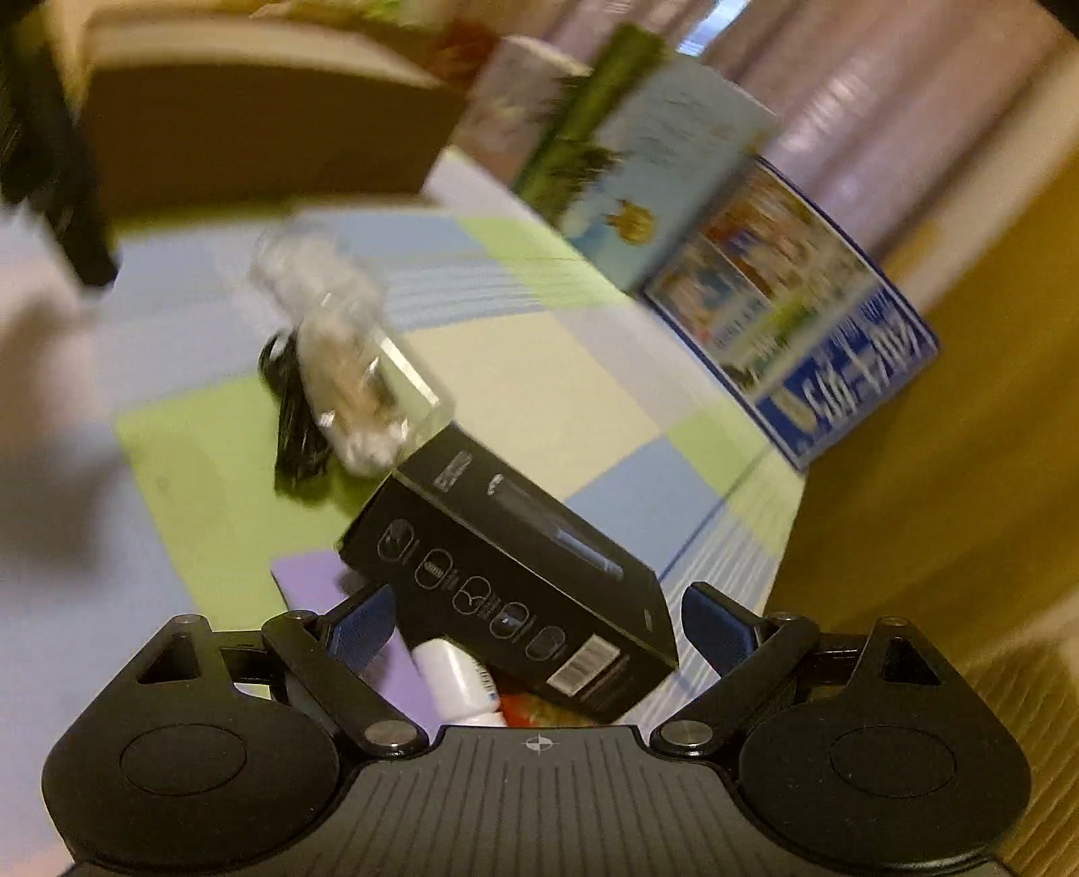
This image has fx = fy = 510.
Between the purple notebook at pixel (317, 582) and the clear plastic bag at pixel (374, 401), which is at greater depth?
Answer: clear plastic bag
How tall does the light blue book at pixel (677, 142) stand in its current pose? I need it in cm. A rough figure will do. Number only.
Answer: 25
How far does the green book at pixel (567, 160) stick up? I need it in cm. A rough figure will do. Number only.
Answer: 26
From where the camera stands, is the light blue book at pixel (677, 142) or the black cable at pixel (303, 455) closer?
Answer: black cable
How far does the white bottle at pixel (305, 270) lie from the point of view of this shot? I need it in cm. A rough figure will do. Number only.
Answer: 27
